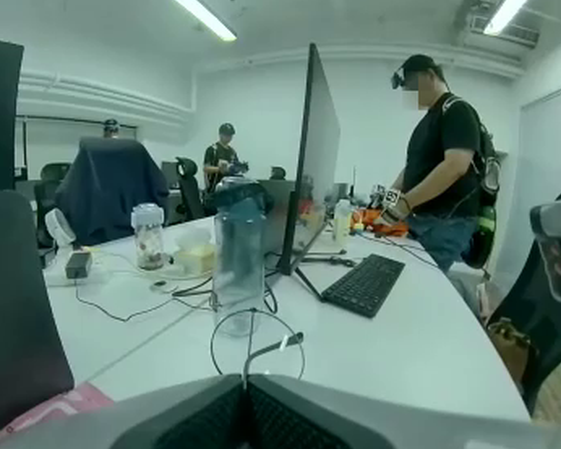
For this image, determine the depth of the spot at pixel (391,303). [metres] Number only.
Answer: 0.55
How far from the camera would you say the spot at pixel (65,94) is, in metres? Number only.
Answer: 1.92
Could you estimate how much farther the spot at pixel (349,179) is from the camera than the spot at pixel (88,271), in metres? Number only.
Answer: 2.77
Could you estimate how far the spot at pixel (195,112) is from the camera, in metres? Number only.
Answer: 3.73
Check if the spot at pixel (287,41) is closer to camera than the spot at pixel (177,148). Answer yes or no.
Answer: Yes
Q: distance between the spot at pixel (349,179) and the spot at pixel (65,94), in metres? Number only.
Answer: 3.54
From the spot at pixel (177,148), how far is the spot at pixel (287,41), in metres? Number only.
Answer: 2.38
